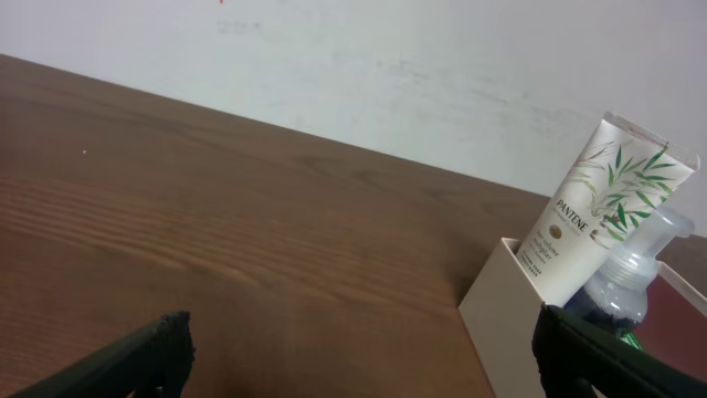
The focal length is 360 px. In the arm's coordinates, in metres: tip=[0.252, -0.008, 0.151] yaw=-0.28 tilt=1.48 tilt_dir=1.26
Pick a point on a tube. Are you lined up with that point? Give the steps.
Tube: pixel (630, 169)
Where the gripper would land, going straight down: below the picture
Error right in the picture ≈ 0.170 m
Error up in the picture ≈ 0.135 m
Picture right, in the arm's axes = (cos(yaw), sin(yaw)) = (cos(-0.28), sin(-0.28)) = (0.961, -0.276)
Picture up, in the arm's axes = (-sin(yaw), cos(yaw)) = (0.276, 0.961)
Move = error right × picture right + error up × picture up = 0.170 × (0.961, -0.276) + 0.135 × (0.276, 0.961) = (0.201, 0.083) m
New position = tip + move = (0.252, -0.008) + (0.201, 0.083) = (0.453, 0.075) m
Length of the move = √(0.201² + 0.083²) = 0.217 m
Lined up (within 0.02 m)? 0.217 ≥ 0.02, so no
